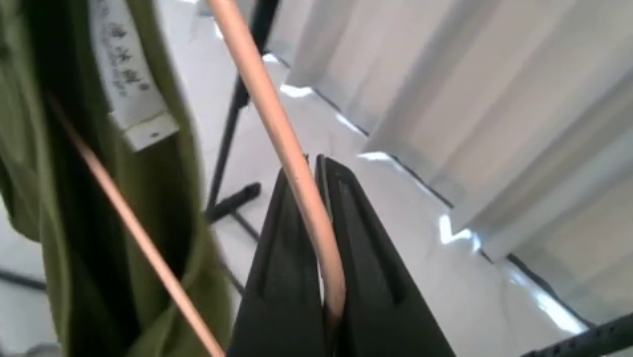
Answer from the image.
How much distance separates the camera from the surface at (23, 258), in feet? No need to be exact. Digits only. 3
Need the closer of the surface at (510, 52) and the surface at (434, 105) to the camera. surface at (510, 52)
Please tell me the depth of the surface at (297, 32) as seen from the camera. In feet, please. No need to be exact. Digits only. 5
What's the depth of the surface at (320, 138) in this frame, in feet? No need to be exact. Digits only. 5
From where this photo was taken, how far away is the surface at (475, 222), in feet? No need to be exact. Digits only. 5
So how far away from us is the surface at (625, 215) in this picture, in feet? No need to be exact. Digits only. 4
